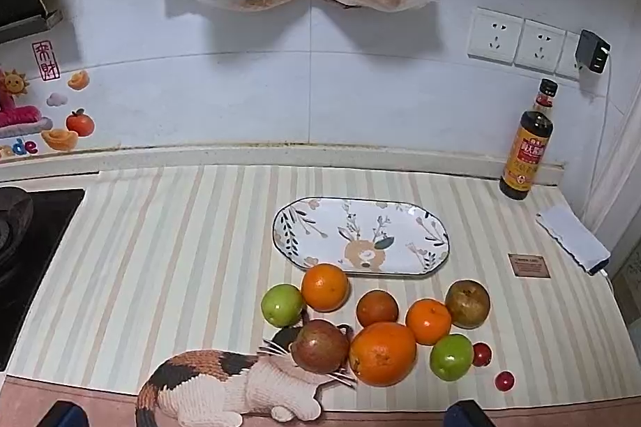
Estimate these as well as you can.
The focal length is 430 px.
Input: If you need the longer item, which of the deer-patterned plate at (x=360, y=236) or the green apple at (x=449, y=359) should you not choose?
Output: The green apple
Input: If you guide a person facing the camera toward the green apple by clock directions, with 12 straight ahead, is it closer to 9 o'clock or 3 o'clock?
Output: 9 o'clock
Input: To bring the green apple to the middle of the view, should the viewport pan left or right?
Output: Right
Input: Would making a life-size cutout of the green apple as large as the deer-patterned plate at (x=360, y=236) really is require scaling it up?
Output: Yes
